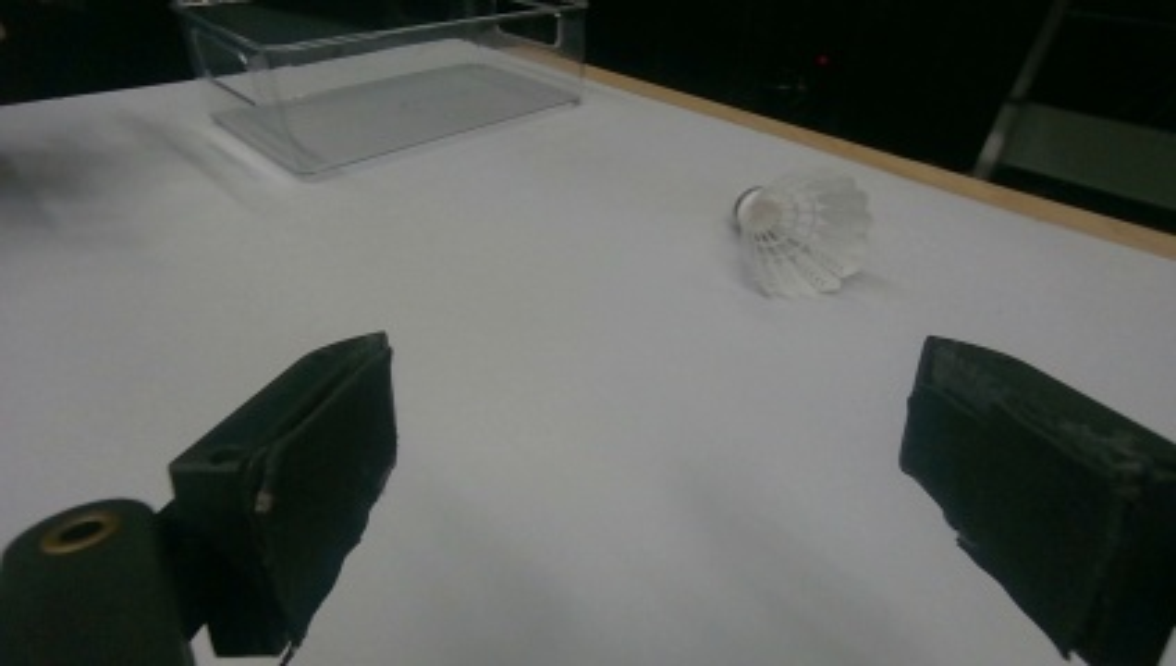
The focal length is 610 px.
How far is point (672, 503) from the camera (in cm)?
19.6
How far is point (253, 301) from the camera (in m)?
0.27
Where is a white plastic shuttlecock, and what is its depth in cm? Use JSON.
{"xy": [802, 215], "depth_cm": 31.3}
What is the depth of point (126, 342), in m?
0.25
